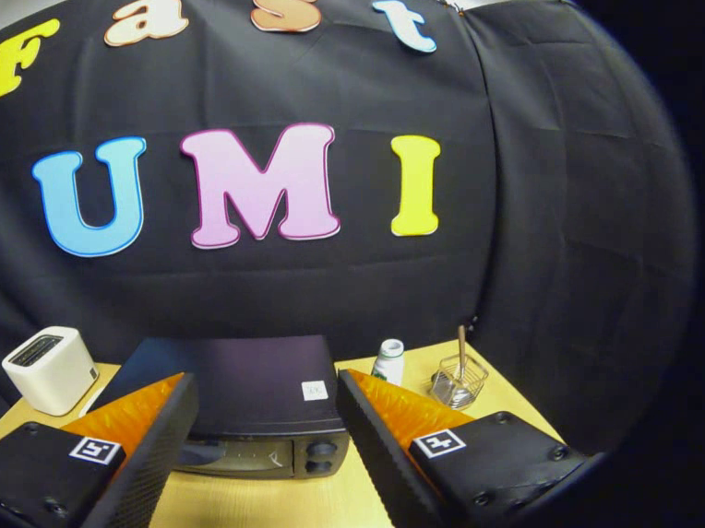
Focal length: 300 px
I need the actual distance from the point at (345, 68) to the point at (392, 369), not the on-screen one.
83.2 centimetres

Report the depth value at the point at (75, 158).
46.1 centimetres

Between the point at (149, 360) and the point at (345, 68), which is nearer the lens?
The point at (149, 360)

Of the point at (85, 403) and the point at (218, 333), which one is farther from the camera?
The point at (218, 333)

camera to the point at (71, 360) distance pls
38.3 centimetres

